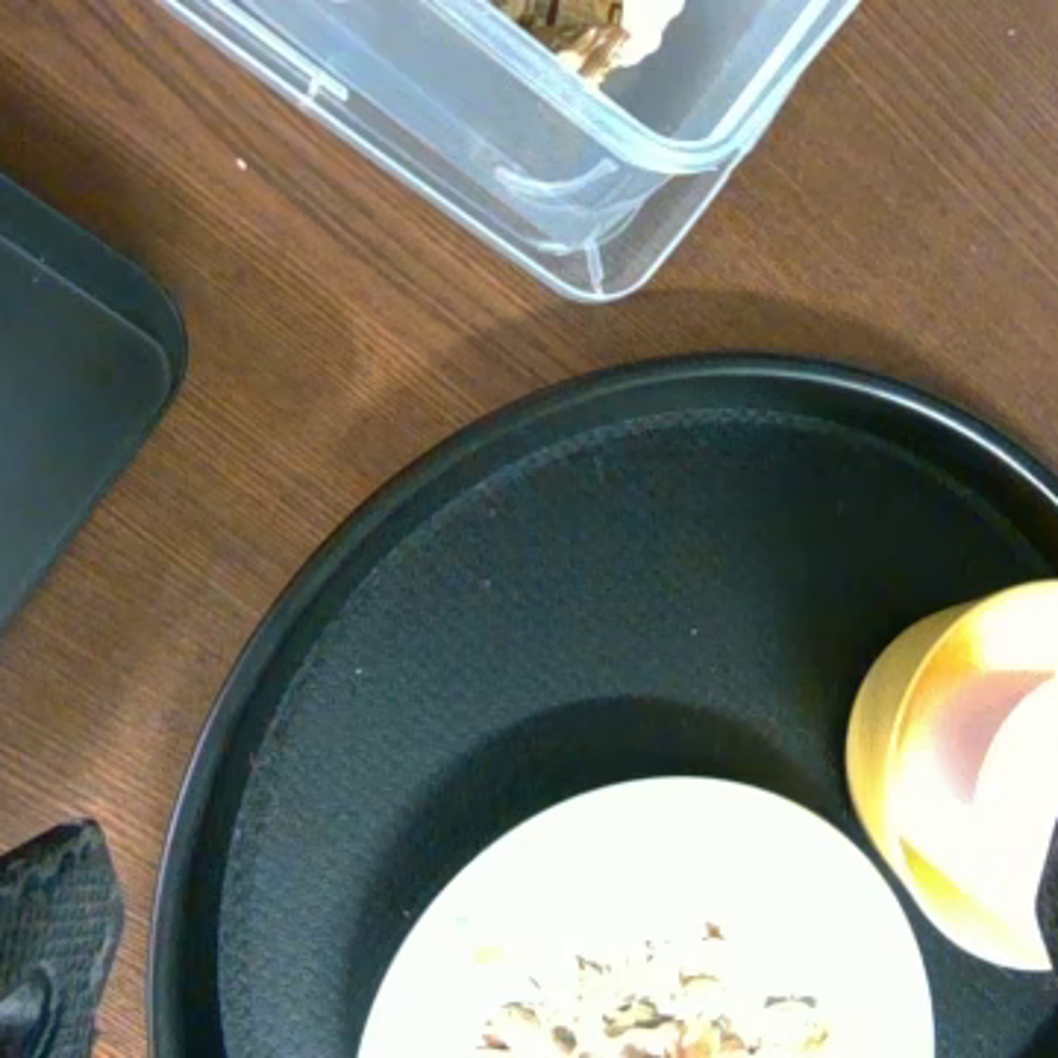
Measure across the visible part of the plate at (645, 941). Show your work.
Physical span ~ 15.6 cm
Opposite edges: (421, 916), (906, 916)
Apparent span = 906 - 421 = 485 px
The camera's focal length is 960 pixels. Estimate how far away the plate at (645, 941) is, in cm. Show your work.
Depth = focal length * physical span / apparent span = 960 * 15.6 / 485 = 30.9 cm
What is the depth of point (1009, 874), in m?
0.24
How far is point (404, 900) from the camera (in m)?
0.29
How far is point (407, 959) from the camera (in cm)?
27.5
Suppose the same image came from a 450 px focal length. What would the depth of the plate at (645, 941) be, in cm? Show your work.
Depth = focal length * physical span / apparent span = 450 * 15.6 / 485 = 14.5 cm
